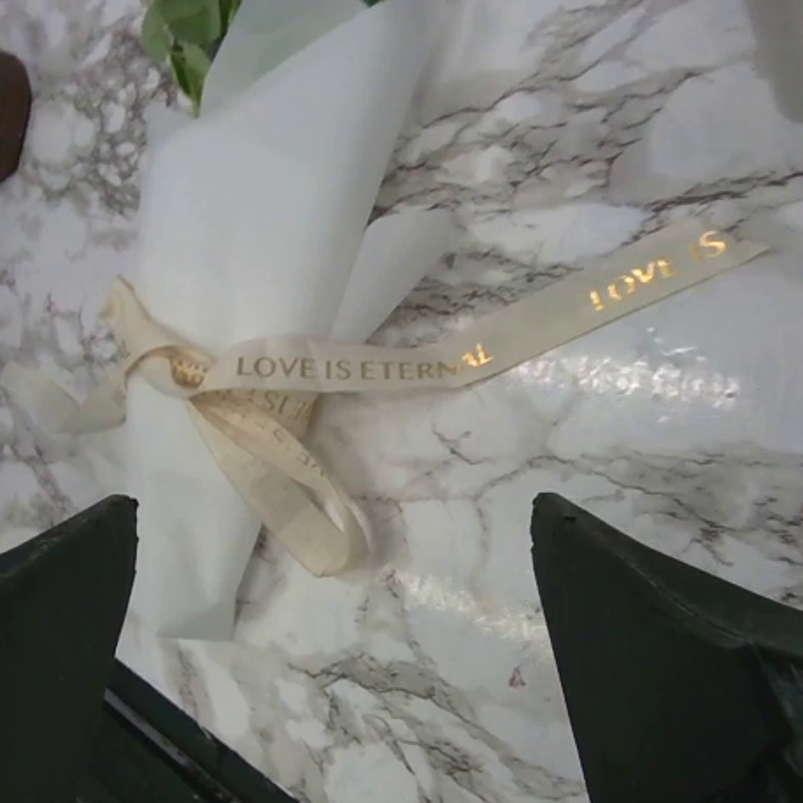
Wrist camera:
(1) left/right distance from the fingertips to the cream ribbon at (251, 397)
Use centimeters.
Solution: 4.3 left
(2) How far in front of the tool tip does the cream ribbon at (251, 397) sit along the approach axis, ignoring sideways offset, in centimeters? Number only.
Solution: 13.6
